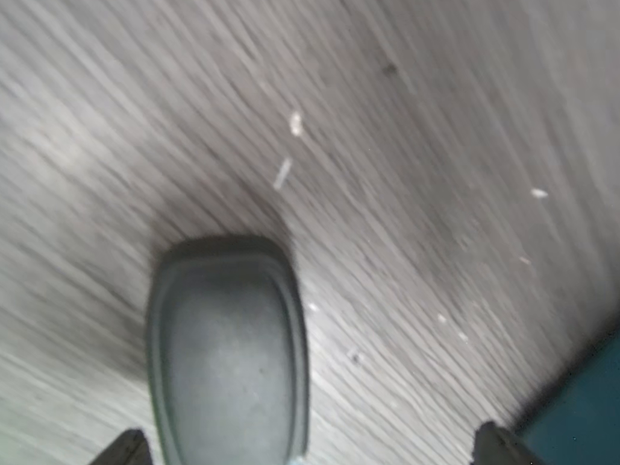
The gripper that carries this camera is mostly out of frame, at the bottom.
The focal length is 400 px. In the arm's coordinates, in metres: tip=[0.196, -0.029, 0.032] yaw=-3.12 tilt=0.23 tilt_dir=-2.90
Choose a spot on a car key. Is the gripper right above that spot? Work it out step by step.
Car key: at (228, 370)
Going straight down, the gripper lands at: (304, 446)
Error right in the image ≈ -0.016 m
Error up in the image ≈ 0.022 m
Image right, in the arm's axes = (cos(yaw), sin(yaw)) = (cos(-3.12), sin(-3.12)) = (-1.000, -0.022)
Image up, in the arm's axes = (-sin(yaw), cos(yaw)) = (0.022, -1.000)
Move = error right × image right + error up × image up = -0.016 × (-1.000, -0.022) + 0.022 × (0.022, -1.000) = (0.016, -0.022) m
New position = tip + move = (0.196, -0.029) + (0.016, -0.022) = (0.212, -0.051) m
Length of the move = √(0.016² + (-0.022)²) = 0.027 m
Lined up (within 0.02 m)? 0.027 ≥ 0.02, so no
